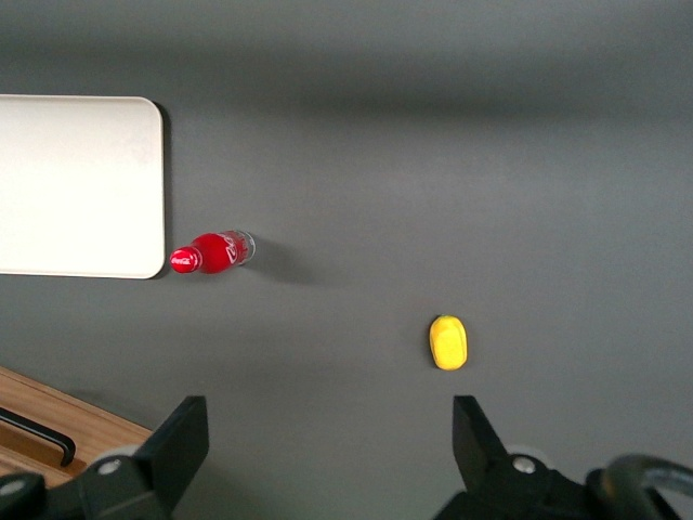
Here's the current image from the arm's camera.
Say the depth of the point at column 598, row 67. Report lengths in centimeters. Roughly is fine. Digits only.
58
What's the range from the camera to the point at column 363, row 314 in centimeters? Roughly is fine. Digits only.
63
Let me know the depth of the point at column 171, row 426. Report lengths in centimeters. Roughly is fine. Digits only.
12
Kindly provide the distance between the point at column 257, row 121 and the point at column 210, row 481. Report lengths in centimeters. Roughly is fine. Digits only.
57
